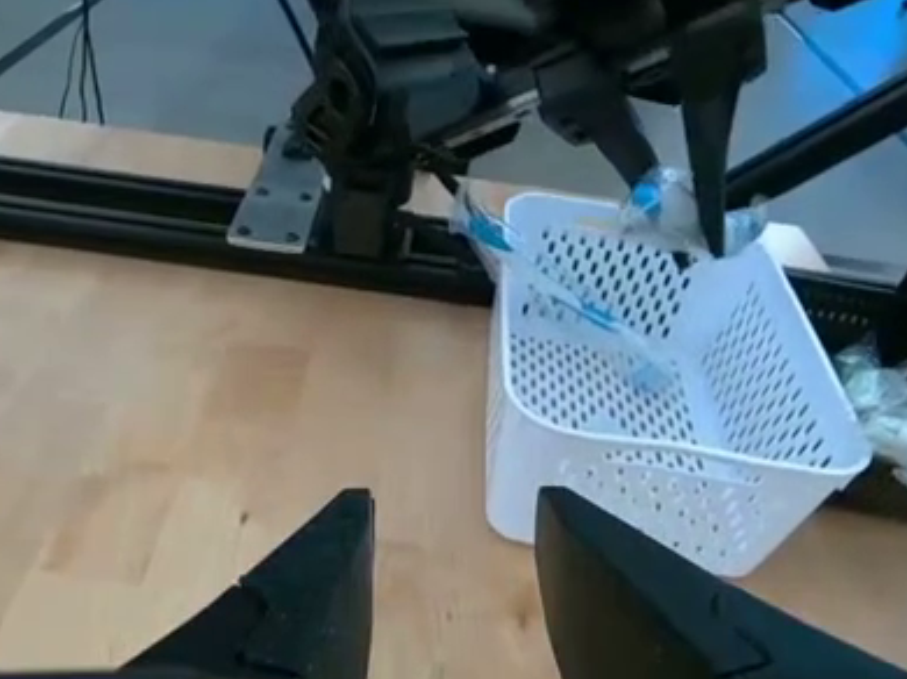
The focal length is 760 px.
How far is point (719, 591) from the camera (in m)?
0.07
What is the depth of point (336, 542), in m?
0.09
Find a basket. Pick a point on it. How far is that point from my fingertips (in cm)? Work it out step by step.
Where the fingertips would meet: at (450, 513), depth: about 11.0 cm
Basket: at (712, 456), depth: about 28.2 cm
Forward = object depth - fingertip depth = 28.2 - 11.0 = 17.2 cm
Right of the fingertips: about 11.5 cm
Down from the fingertips: about 0.9 cm
Total distance = sqrt(forward^2 + right^2 + down^2) = sqrt(17.2^2 + 11.5^2 + 0.9^2) = 20.7 cm
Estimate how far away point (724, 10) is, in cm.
25.3
